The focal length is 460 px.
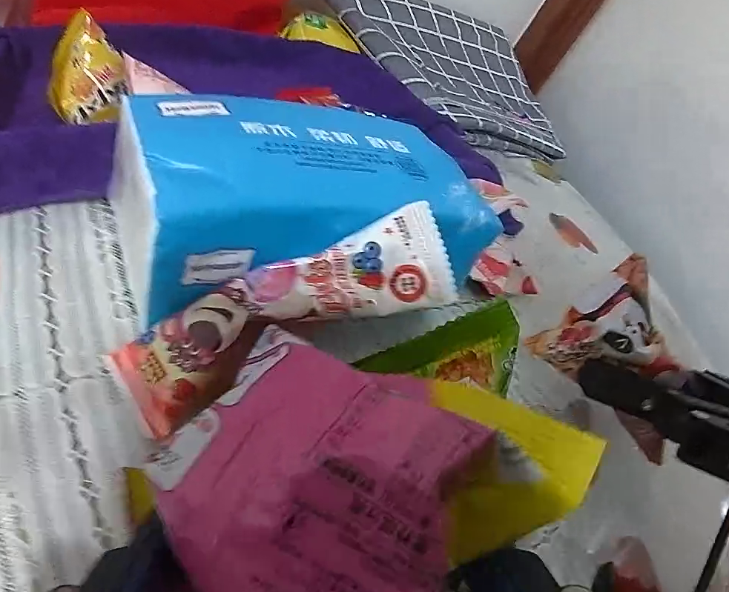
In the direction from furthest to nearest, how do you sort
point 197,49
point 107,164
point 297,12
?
point 297,12 > point 197,49 > point 107,164

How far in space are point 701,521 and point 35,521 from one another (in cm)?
36.8

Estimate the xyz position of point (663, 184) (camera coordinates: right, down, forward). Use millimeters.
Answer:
(450, -191, 572)

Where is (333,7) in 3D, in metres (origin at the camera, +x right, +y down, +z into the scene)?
(-0.024, -0.319, 0.427)

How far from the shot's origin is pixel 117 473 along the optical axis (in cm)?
11.1

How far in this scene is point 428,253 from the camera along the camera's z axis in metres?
0.17

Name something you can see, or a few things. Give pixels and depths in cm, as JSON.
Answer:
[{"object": "blue tissue pack", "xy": [283, 198], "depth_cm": 13.8}, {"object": "green packet", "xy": [462, 346], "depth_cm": 13.8}, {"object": "red cake snack", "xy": [182, 363], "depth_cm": 12.0}]

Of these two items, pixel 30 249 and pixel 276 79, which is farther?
pixel 276 79

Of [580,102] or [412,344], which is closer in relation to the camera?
[412,344]

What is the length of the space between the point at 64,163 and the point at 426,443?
186 millimetres

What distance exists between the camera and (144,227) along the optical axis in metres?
0.12

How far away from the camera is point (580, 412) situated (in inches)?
8.81

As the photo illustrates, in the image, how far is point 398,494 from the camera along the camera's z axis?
7.5 centimetres

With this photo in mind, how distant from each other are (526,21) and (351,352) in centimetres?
72.1

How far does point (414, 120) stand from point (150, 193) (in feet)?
0.93

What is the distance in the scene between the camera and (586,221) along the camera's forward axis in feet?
1.56

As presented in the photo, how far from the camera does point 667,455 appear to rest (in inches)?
9.68

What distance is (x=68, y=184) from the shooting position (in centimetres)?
17.1
